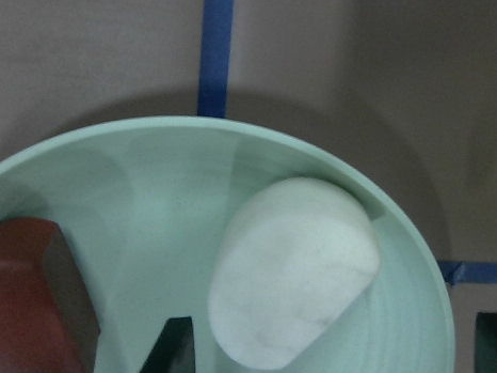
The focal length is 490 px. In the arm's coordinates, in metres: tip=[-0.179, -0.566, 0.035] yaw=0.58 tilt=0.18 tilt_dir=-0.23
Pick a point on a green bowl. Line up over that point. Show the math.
Green bowl: at (142, 195)
Spot straight below the gripper: (331, 332)
Gap right in the image ≈ -0.061 m
Gap up in the image ≈ 0.040 m
Image right, in the arm's axes = (cos(yaw), sin(yaw)) = (cos(0.58), sin(0.58)) = (0.836, 0.548)
Image up, in the arm's axes = (-sin(yaw), cos(yaw)) = (-0.548, 0.836)
Move = gap right × image right + gap up × image up = -0.061 × (0.836, 0.548) + 0.040 × (-0.548, 0.836) = (-0.073, 0.000) m
Goal = tip + move = (-0.179, -0.566) + (-0.073, 0.000) = (-0.252, -0.566) m
Length of the move = √((-0.073)² + 0.000²) = 0.073 m
Lined up before the move (within 0.02 m)? 0.073 ≥ 0.02, so no
